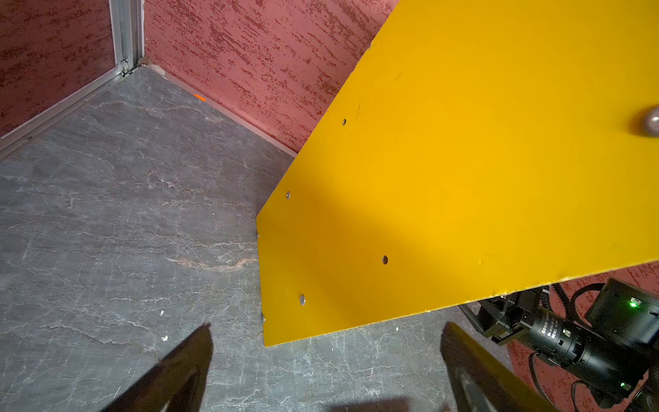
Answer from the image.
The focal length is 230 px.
- Is point (x=434, y=337) nearer to the point the photo was taken from than point (x=113, y=361)? (Y/N)
- N
- Point (x=77, y=15) and point (x=211, y=61): how much farther off is the second one (inches)? No need to be exact.
- around 5 inches
- Quick one: how much further out is point (x=150, y=309) than point (x=436, y=158) (inches)? No need to be exact.
- around 6 inches
